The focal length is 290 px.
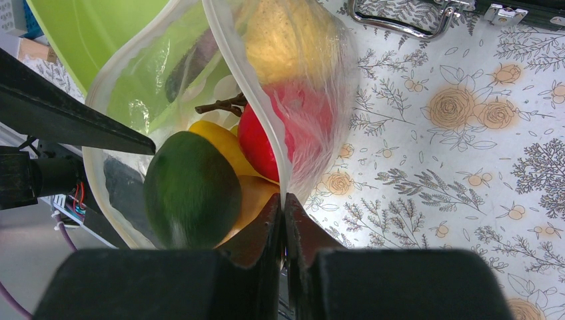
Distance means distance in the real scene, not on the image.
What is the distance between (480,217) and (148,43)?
327mm

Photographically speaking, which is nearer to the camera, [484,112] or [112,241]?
[484,112]

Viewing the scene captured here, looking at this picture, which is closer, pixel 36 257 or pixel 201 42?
pixel 201 42

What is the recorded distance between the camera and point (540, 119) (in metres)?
0.27

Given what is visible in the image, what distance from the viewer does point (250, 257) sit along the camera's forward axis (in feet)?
0.23

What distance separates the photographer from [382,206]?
324mm

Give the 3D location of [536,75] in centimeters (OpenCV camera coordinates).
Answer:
(23.5, -8.3, 26.7)

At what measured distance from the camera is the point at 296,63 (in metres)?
0.19

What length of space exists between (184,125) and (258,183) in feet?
0.24

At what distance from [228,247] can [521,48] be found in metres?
0.33

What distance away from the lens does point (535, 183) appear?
27.2cm

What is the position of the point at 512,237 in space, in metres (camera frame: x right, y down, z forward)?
(0.225, 0.073, 0.281)

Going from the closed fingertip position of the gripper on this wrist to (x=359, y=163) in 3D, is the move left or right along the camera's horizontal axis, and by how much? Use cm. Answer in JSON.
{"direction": "right", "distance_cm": 8.6}

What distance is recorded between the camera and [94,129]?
0.470ft

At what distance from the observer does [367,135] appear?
0.33 m

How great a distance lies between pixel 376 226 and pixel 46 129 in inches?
11.94

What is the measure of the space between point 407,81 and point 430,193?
0.12m

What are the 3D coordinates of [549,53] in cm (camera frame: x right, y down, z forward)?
(24.2, -10.1, 26.2)

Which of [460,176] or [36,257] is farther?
[36,257]

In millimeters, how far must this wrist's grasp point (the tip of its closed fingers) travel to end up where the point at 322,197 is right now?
205

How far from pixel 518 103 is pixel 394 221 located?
0.17 metres

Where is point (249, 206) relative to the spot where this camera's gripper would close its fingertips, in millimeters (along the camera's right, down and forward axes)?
(-24, 12, 52)

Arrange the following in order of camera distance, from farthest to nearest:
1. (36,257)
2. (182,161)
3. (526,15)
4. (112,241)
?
1. (36,257)
2. (112,241)
3. (526,15)
4. (182,161)

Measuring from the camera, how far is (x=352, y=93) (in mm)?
326

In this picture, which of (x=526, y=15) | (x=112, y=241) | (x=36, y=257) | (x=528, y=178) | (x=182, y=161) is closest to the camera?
(x=182, y=161)

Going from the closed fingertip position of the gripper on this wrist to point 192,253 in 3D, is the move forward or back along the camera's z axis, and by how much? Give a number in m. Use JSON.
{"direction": "back", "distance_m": 0.116}

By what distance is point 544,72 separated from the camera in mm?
264
